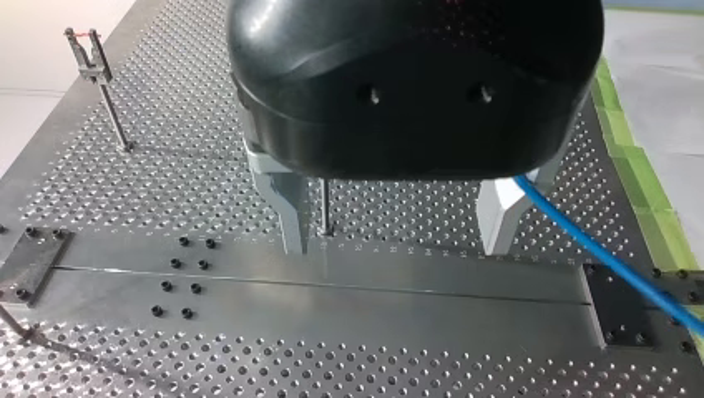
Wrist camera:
how much further is the clip located at (90, 67) than pixel (613, 335) from the cam
(in centimetres) 8.3 centimetres.
Please report the distance between the lens and pixel (351, 241). (in centimetres) 58.4 centimetres.
Tell me if pixel (32, 337) is nearer to the camera than 20 centimetres. Return a boolean. False
Could you estimate how far pixel (488, 272) is from the camera (centimetres)? 55.8 centimetres.
How far is pixel (48, 315) from me, looking through this camera (centimetres)? 50.9 centimetres.
